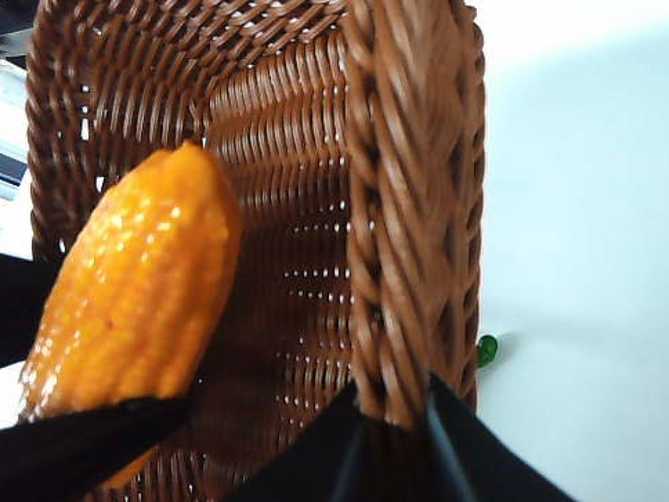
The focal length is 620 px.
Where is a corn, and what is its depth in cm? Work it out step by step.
Pixel: (137, 300)
Edge pixels: (64, 263), (214, 328)
Size in the image = sqrt((214 - 64)^2 + (328 - 263)^2) = 163 px
Actual size: about 4.9 cm
Distance = focal length * actual size / size in the image = 620 * 4.9 / 163 = 18.6 cm
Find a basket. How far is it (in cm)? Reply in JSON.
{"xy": [321, 62], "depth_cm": 21.0}
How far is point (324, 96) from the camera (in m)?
0.210
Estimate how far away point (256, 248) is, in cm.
23.4
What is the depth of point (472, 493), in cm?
8.5
